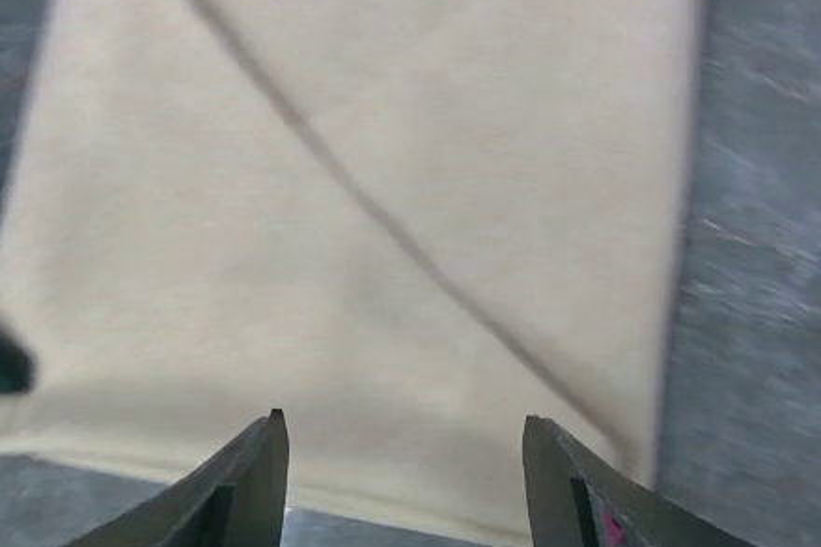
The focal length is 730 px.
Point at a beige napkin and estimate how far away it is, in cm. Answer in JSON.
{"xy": [349, 174], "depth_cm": 24.3}
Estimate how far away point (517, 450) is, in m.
0.22
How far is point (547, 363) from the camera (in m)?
0.23
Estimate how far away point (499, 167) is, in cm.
23.4
